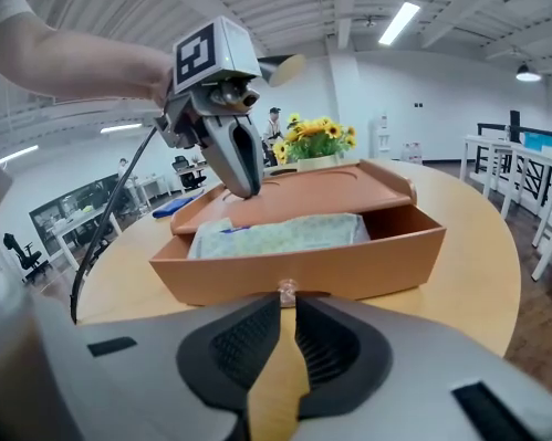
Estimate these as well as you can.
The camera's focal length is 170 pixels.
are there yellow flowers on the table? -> Yes, there are.
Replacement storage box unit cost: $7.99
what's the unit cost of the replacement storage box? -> The replacement storage box costs $7.99 per unit.
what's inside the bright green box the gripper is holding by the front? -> The box is orange-brown, not green; it holds a pale patterned packet.
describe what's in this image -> Two grippers, one held by a person's arm, are at an orange-brown box with a pale packet inside, on a round wooden table with yellow flowers in a bright white workspace.
Is the spot at pixel (334, 130) or the spot at pixel (285, 300) the nearer one? Use a full sentence. -> Comparing the spot at pixel (334, 130) and the spot at pixel (285, 300), the smaller distance from the camera belongs to the spot at pixel (285, 300).
